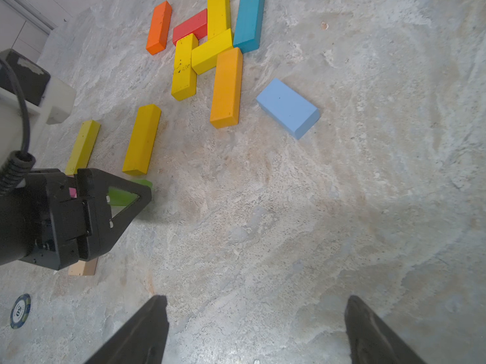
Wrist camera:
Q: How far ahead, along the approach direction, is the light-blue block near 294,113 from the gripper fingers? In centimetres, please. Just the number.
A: 14.3
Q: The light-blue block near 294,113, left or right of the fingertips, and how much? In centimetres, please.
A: right 3.6
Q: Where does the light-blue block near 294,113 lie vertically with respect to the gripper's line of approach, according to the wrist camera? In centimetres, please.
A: up 4.7
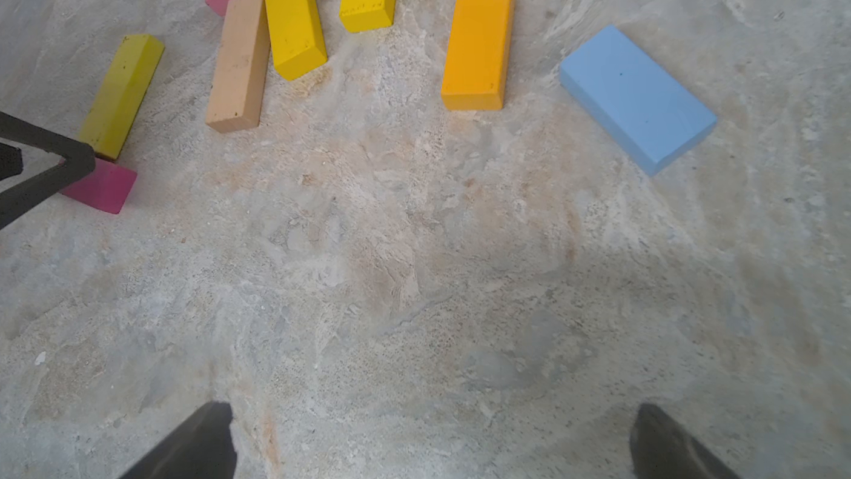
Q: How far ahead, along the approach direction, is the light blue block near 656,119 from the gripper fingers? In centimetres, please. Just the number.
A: 9.8
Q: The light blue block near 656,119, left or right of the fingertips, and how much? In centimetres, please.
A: right 9.2
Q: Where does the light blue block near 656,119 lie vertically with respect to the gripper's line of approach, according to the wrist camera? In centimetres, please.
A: up 3.7
